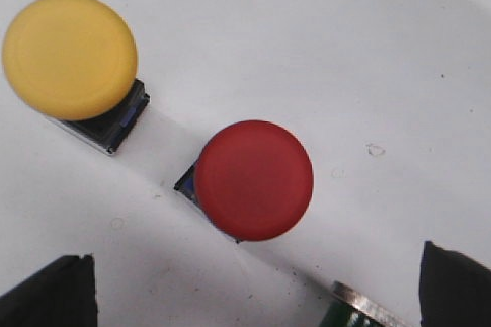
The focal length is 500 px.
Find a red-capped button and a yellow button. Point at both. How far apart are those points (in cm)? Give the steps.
Red-capped button: pixel (253, 174), depth ≈ 15.6 cm
Yellow button: pixel (69, 48), depth ≈ 14.8 cm
Offset in the image plane ≈ 6.6 cm
Depth offset = 15.6 - 14.8 = 0.8 cm
Distance = √(offset in the image plane² + depth offset²) = √(6.6² + 0.8²) = 6.6 cm
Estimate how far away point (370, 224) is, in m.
0.241
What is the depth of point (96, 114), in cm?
15.1
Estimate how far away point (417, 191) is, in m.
0.249
